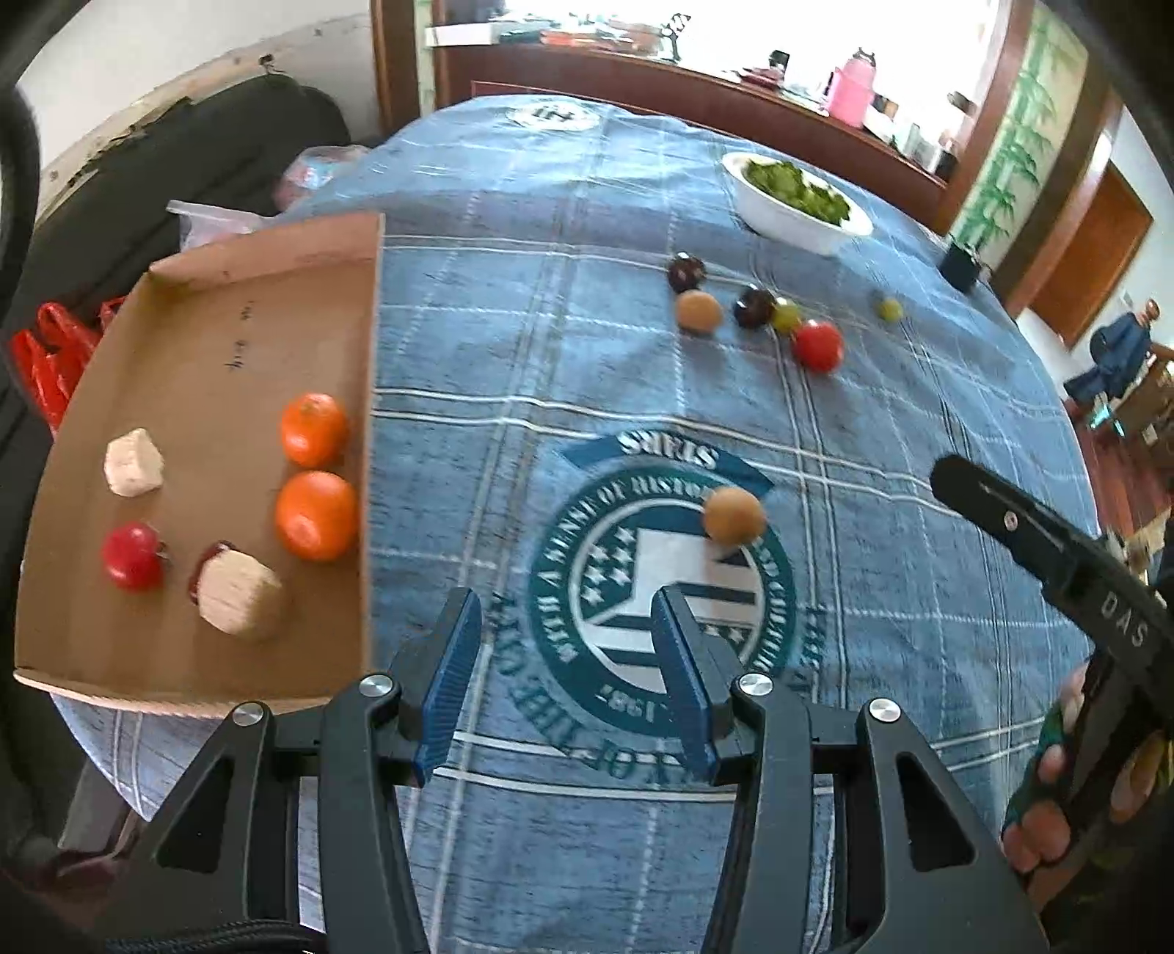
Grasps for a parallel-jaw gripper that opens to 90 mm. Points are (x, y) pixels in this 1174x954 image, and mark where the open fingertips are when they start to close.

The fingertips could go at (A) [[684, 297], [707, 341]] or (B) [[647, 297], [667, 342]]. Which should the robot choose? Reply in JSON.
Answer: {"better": "A", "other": "misses"}

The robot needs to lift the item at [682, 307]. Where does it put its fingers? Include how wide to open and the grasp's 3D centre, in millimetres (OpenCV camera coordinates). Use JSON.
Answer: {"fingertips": [[668, 294], [726, 346]], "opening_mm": 54, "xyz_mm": [81, -101, 260]}

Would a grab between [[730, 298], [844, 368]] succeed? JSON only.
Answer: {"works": true}

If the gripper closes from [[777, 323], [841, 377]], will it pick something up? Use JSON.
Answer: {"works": false, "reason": "finger_hits_object"}

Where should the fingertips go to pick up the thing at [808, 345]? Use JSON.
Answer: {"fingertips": [[728, 300], [843, 367]]}

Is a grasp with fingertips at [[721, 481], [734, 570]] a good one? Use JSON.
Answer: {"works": true}

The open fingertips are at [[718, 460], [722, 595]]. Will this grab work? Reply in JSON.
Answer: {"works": true}

